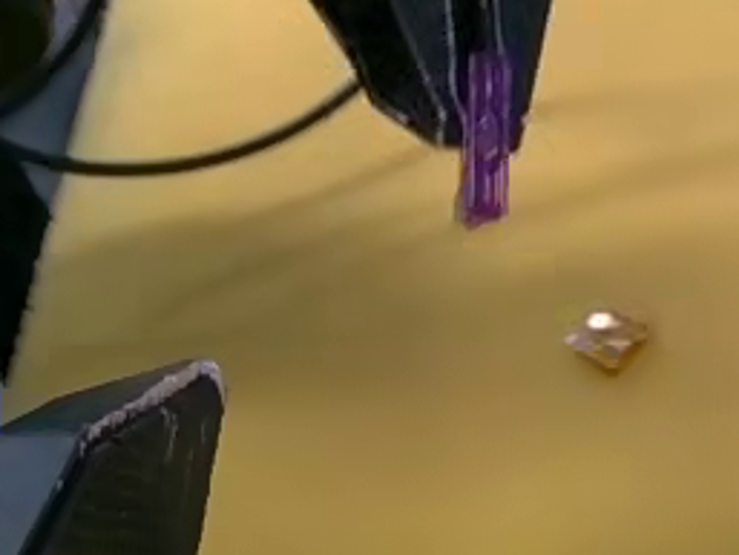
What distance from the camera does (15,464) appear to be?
7.6 cm

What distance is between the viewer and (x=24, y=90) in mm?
375

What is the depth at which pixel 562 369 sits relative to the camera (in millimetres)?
302

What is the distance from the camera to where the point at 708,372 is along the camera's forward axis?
0.931 feet

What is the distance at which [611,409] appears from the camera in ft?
0.942

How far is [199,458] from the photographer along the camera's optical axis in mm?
100

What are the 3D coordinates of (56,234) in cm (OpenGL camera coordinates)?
(-11.2, 1.5, -42.1)

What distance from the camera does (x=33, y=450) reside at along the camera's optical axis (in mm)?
77

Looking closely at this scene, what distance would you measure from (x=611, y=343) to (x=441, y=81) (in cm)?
17.1

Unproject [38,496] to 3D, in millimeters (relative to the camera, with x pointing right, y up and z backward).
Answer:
(-20, -14, -72)

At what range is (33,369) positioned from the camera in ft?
1.237

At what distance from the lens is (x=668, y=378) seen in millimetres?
288

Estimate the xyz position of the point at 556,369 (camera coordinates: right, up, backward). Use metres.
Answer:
(0.051, -0.025, -0.302)
